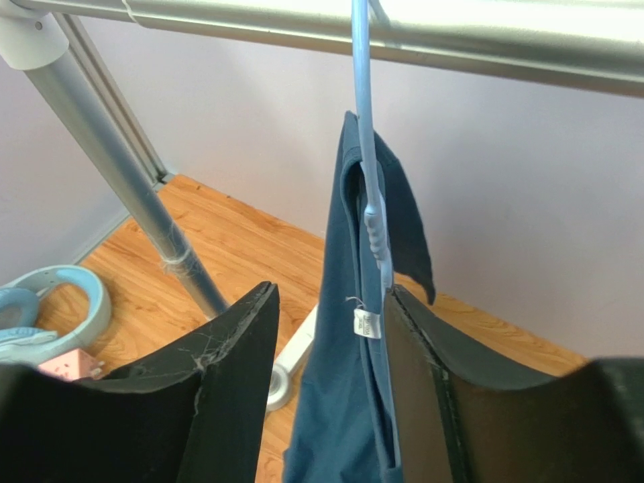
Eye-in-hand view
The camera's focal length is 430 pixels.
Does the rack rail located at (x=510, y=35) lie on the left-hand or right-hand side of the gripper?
The answer is right.
